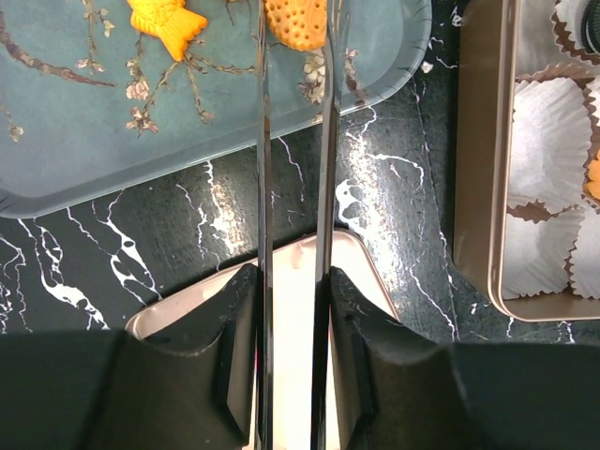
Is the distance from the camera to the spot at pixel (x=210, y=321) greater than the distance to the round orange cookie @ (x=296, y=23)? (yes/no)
no
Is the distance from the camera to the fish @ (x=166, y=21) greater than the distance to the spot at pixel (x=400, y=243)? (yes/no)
no
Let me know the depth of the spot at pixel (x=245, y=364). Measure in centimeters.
The depth is 9 cm.
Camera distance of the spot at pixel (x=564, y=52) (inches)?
The camera is 8 in from the spot at pixel (x=564, y=52).
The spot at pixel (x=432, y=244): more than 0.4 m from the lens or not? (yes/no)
no
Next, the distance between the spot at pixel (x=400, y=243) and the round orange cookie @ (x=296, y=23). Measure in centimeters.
Looks like 15 cm.
